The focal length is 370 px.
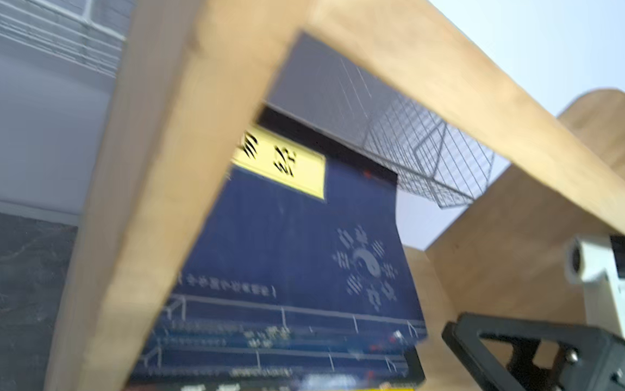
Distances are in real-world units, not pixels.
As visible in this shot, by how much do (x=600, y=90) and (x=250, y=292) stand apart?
1.303ft

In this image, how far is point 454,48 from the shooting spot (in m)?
0.077

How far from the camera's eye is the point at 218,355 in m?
0.178

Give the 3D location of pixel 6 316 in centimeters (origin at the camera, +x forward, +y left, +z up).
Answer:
(38.8, 30.7, -11.7)

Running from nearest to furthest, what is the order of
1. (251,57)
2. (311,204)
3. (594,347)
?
(251,57), (594,347), (311,204)

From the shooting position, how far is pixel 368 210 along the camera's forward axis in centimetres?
28.4

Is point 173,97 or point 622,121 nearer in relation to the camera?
point 173,97

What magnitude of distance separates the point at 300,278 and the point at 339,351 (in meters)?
0.048

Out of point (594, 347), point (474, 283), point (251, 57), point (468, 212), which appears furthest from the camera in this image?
point (468, 212)

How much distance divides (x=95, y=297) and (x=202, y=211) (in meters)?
0.050

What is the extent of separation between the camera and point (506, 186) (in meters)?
0.417

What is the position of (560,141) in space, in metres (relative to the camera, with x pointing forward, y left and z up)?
(0.105, -0.073, 0.015)

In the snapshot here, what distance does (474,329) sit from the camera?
21.0 cm

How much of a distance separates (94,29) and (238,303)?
0.183m

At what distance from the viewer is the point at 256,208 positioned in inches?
8.78

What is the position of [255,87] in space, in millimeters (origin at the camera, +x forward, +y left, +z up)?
(72, 10, 18)

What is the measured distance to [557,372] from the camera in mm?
187

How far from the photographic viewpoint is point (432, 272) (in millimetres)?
465

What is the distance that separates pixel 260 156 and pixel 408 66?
0.174 meters

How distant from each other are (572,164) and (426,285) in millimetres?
348

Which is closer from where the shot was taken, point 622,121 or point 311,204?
point 311,204

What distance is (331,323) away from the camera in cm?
21.2

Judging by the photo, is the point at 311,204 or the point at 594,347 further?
the point at 311,204
